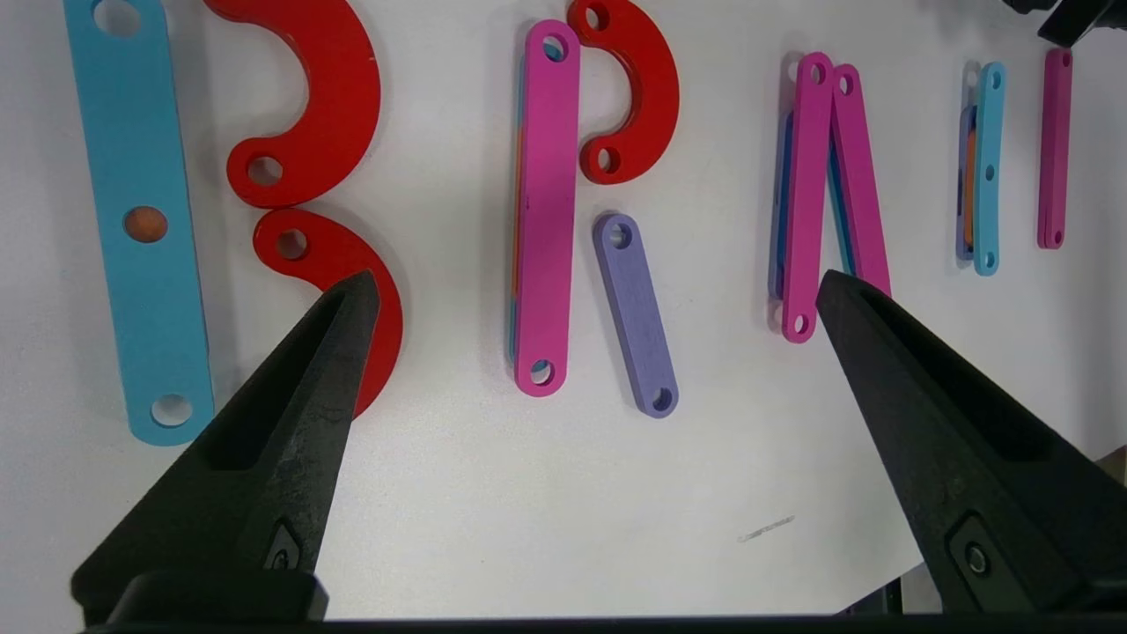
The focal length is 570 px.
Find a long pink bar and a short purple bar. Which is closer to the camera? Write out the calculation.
Long pink bar: at (546, 202), depth ≈ 20.0 cm
Short purple bar: at (637, 312), depth ≈ 22.6 cm
Comparison: 20.0 < 22.6
Closer: long pink bar
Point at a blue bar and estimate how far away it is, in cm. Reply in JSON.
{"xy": [136, 221], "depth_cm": 14.8}
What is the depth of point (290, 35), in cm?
16.0
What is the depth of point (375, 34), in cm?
17.7
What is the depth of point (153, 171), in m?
0.146
